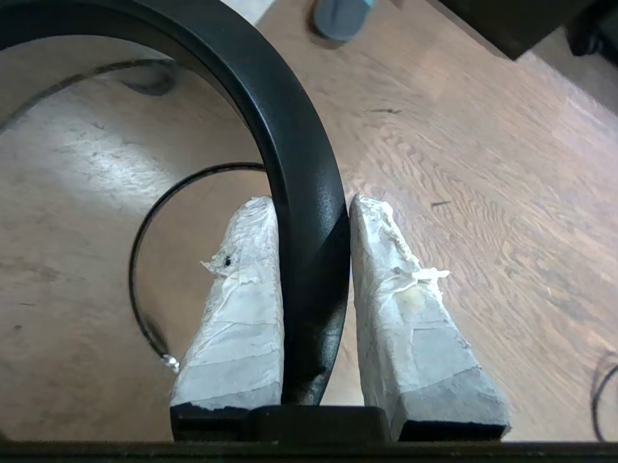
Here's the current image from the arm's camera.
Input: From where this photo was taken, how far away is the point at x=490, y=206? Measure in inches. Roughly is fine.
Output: 38
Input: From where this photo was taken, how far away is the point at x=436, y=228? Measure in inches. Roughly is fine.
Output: 36
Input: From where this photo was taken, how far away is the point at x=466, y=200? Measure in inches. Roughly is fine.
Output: 37
